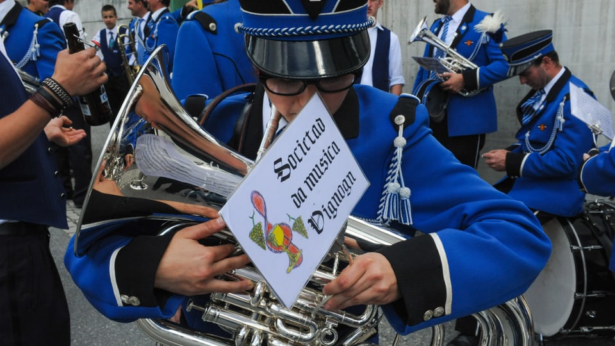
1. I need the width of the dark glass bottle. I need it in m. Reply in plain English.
About 0.06 meters.
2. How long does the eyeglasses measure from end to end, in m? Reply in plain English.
It measures roughly 0.12 meters.
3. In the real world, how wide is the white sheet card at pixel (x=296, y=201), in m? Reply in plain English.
That'd be about 0.13 meters.
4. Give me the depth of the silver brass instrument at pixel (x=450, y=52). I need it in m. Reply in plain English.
The silver brass instrument at pixel (x=450, y=52) sits about 3.36 meters away.
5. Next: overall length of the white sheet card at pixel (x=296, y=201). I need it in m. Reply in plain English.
Around 0.23 meters long.
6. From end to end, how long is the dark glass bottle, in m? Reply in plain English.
It's 0.24 meters long.
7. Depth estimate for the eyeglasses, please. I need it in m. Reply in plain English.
1.23 meters or so.
